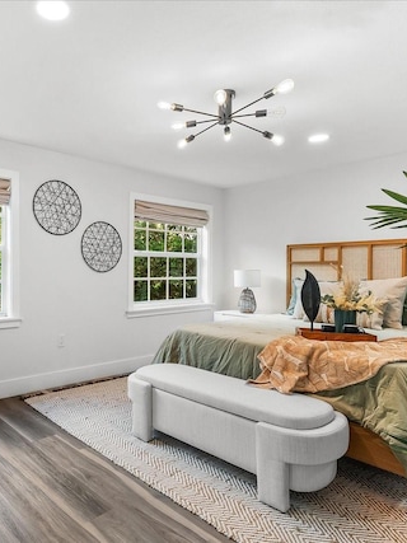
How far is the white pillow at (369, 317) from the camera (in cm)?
334.4
